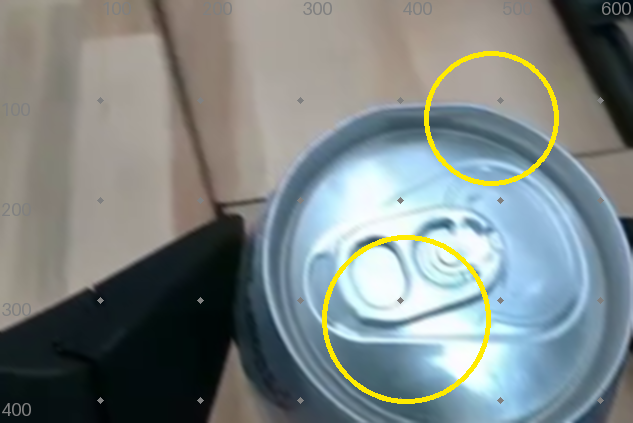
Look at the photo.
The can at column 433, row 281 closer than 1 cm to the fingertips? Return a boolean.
false

